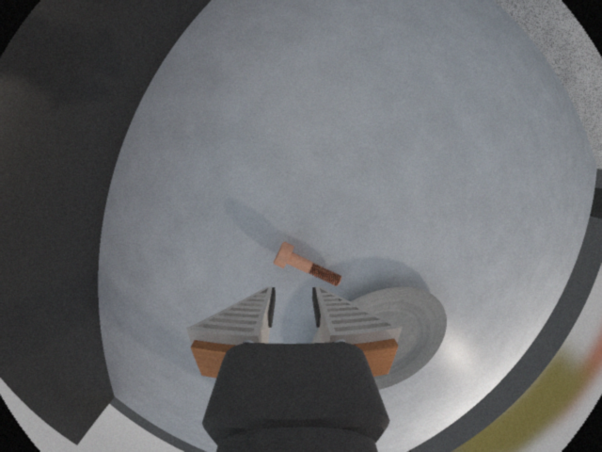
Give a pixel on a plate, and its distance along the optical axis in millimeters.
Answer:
[416,330], 286 millimeters

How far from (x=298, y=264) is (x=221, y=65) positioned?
29.0cm

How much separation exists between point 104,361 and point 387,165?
0.897 metres

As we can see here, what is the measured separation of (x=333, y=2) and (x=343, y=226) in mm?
345

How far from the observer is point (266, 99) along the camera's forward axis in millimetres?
235

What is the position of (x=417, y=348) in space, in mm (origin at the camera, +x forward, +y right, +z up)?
(290, 201, -212)

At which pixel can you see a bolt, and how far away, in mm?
[305, 265], 251 mm

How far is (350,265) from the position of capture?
0.272 meters

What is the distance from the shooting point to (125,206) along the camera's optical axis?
27.2cm

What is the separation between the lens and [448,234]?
0.845 feet

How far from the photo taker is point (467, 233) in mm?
256

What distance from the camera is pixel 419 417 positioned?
356 mm

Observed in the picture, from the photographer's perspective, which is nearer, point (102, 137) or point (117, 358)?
point (102, 137)

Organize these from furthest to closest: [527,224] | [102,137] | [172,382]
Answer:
1. [172,382]
2. [527,224]
3. [102,137]

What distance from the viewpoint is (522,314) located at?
284 mm

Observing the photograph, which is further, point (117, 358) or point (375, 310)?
point (117, 358)

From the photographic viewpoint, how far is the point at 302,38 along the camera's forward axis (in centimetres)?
21.3

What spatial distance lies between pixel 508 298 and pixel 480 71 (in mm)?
436

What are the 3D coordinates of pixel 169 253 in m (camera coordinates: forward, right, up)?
(0.282, -0.200, -0.042)
